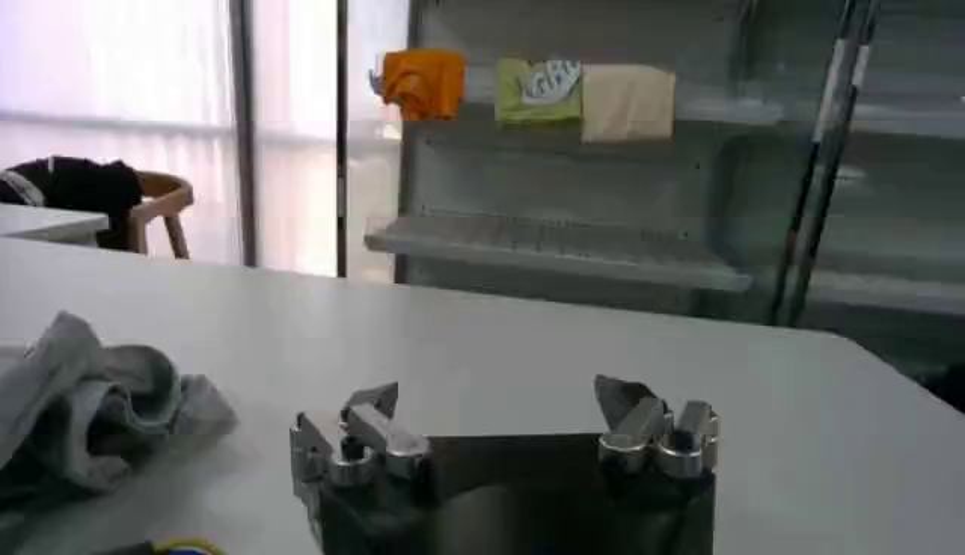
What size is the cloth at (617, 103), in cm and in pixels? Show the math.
Physical size ≈ 18.6 cm
Edge pixels: (584, 103), (673, 103)
Apparent size = 673 − 584 = 89 px
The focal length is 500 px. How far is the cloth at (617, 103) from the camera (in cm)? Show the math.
Depth = focal length × physical size / apparent size = 500 × 18.6 / 89 = 104.5 cm
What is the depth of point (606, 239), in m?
1.36
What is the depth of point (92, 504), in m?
0.26
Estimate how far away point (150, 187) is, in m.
1.81
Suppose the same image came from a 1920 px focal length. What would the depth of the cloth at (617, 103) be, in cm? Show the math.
Depth = focal length × physical size / apparent size = 1920 × 18.6 / 89 = 401.3 cm
